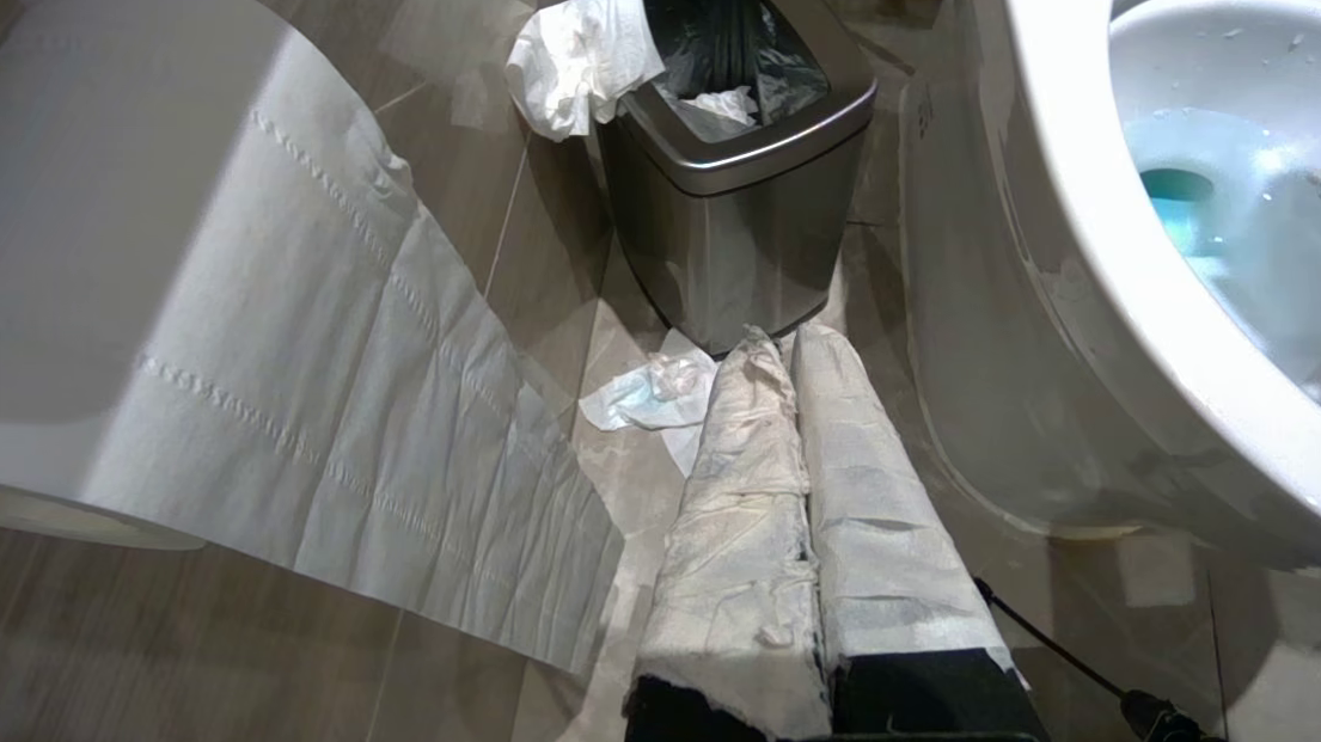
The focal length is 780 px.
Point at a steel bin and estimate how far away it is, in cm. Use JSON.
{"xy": [737, 197], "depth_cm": 56.9}
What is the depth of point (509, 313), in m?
0.579
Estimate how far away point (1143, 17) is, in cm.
50.2
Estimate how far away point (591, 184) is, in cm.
76.8
